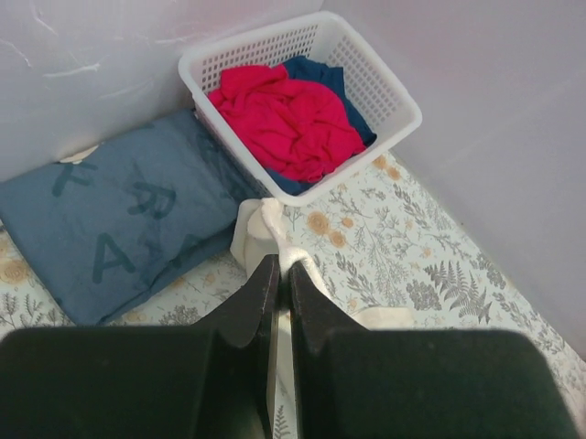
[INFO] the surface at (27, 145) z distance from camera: 40 centimetres
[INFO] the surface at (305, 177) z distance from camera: 53 centimetres
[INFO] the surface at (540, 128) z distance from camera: 55 centimetres
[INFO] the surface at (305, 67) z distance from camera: 63 centimetres
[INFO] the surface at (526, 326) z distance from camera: 67 centimetres
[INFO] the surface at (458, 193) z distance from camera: 70 centimetres
